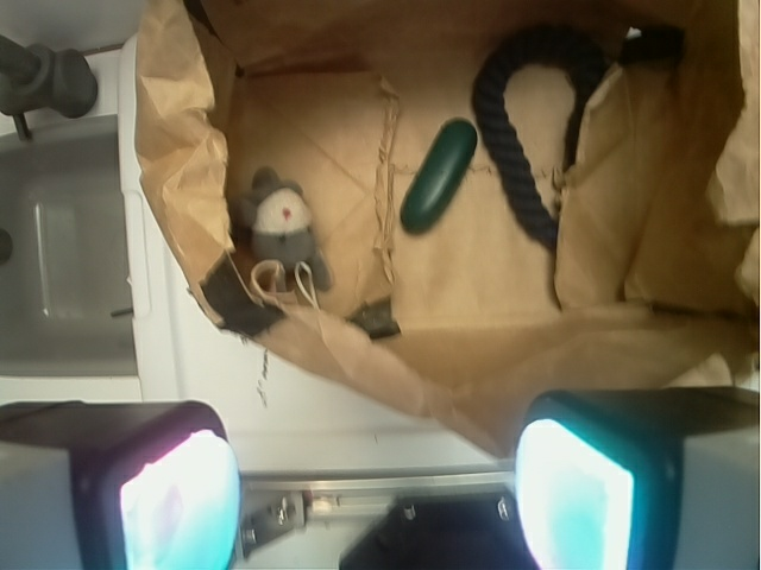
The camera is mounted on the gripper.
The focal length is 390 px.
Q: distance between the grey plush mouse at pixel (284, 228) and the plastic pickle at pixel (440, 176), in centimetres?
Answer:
9.4 cm
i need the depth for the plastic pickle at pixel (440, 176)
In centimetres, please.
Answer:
22.3 cm
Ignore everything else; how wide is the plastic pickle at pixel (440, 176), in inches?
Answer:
1.0 in
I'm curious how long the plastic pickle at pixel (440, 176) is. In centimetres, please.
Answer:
7.4 cm
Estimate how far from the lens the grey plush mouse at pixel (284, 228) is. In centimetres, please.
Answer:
20.0 cm
